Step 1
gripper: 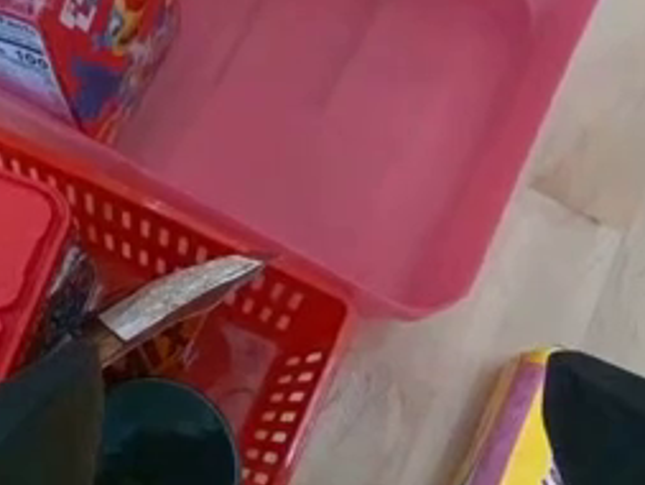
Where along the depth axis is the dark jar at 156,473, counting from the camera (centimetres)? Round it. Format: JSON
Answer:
{"value_cm": 19}
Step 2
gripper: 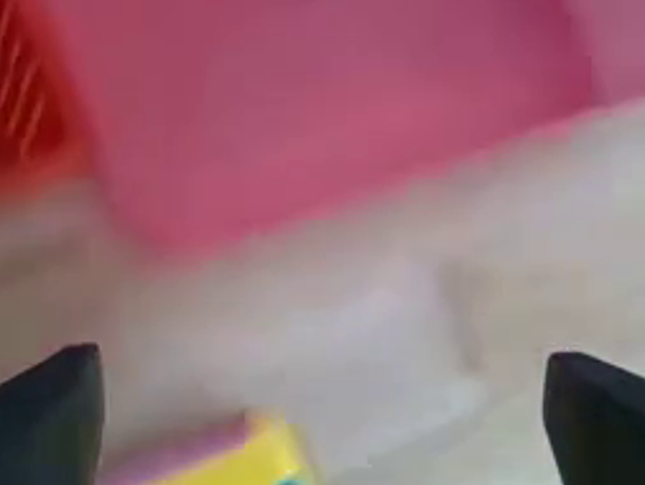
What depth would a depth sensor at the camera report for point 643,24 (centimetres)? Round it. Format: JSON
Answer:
{"value_cm": 26}
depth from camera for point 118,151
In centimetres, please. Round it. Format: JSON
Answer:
{"value_cm": 22}
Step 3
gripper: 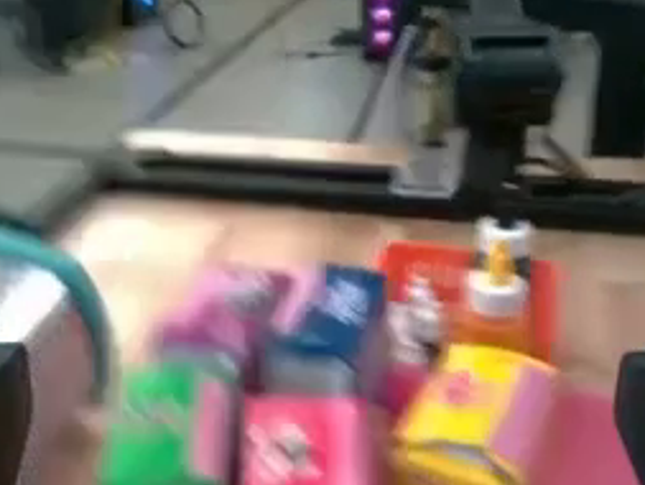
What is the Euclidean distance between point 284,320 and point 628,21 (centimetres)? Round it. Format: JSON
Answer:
{"value_cm": 74}
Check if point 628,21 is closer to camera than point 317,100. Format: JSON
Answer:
{"value": true}
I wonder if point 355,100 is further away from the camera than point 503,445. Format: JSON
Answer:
{"value": true}
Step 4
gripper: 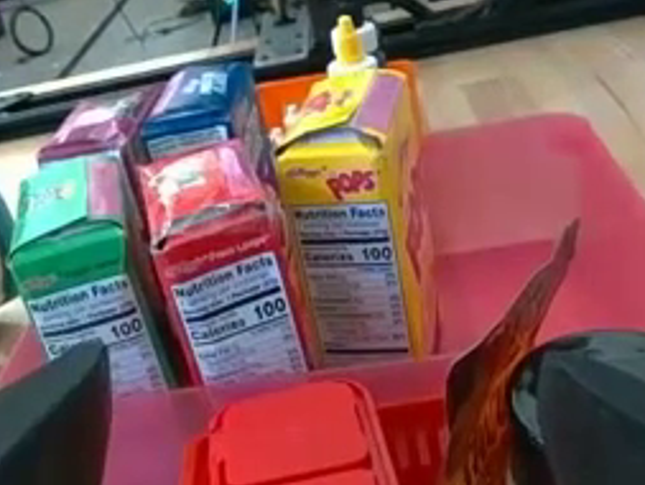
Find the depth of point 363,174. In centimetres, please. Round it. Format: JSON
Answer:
{"value_cm": 32}
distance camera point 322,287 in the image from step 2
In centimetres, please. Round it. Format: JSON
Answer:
{"value_cm": 24}
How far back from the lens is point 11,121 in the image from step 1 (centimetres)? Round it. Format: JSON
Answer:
{"value_cm": 27}
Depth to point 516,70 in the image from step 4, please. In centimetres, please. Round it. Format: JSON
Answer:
{"value_cm": 66}
